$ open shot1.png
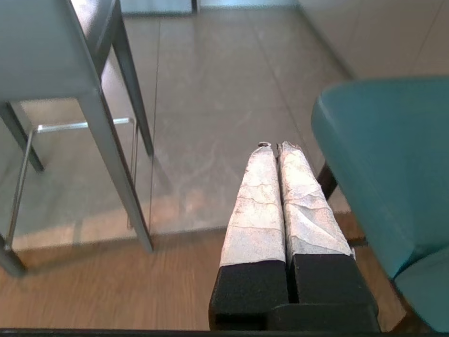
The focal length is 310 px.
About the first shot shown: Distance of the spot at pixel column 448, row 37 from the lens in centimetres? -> 91.2 cm
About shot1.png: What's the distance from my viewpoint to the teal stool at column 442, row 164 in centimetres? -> 34.0 cm
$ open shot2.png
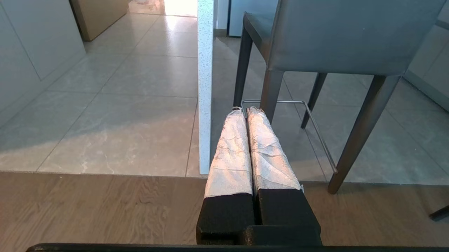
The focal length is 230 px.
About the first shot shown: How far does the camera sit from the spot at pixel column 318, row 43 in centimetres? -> 196.5 cm
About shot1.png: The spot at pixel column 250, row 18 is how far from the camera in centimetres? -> 219.8 cm
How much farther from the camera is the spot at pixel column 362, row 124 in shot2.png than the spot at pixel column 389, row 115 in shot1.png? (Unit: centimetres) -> 33.7 cm
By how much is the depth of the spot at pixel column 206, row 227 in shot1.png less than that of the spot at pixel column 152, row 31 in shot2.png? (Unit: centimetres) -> 132.3 cm
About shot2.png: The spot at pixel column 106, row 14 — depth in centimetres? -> 229.9 cm
